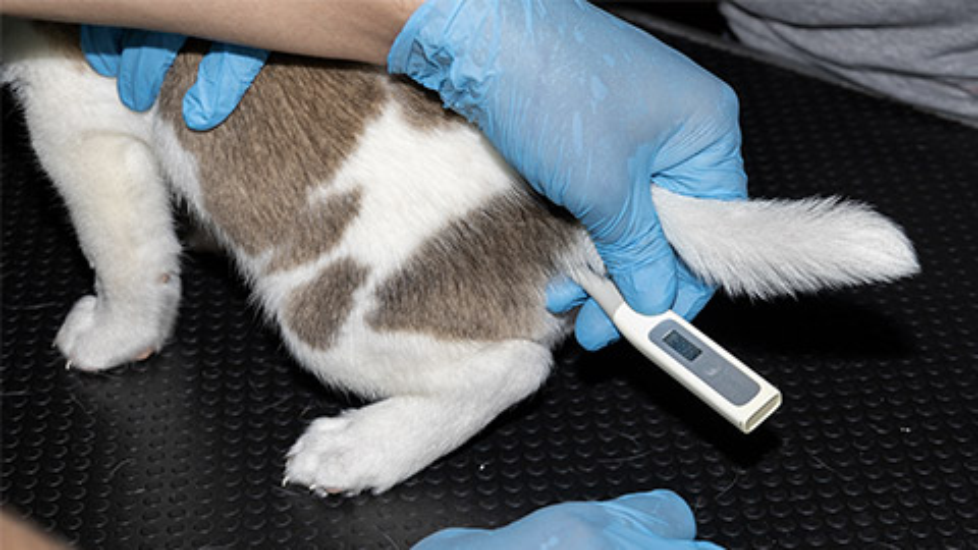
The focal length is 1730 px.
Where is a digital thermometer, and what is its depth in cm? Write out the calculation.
Pixel: (691, 359)
Endpoints: (579, 282), (771, 414)
Size in pixels = √((771 - 579)² + (414 - 282)²) = 233 px
Real size ≈ 9.5 cm
Depth = focal length · real size / size in pixels = 1730 · 9.5 / 233 = 70.5 cm
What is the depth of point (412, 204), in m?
0.72
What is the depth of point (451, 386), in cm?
76.4
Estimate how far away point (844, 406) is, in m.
0.83
